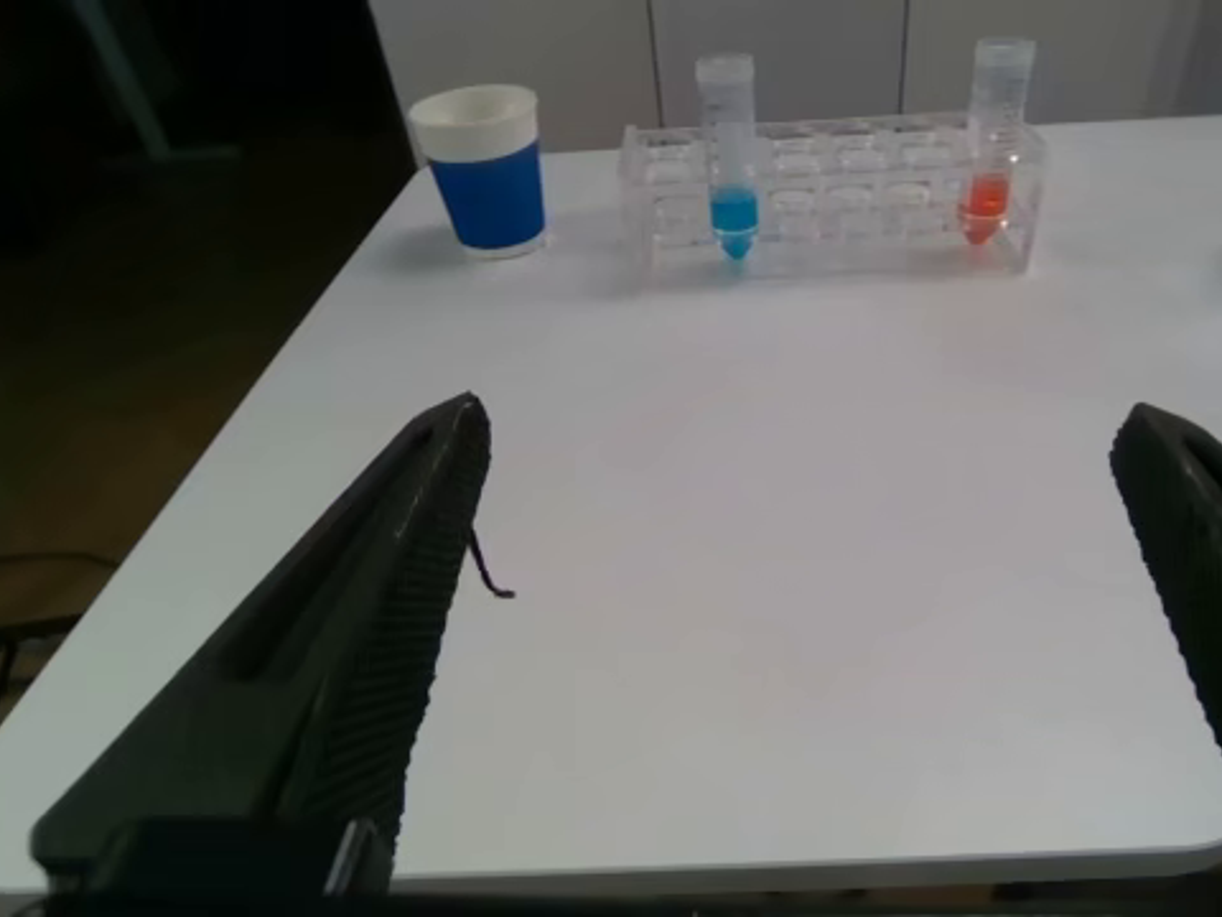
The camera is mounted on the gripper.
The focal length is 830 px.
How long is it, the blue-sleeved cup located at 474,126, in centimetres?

Approx. 10.6 cm

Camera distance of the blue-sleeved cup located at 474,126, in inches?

Approx. 18.7 in

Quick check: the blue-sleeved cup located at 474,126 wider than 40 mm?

Yes

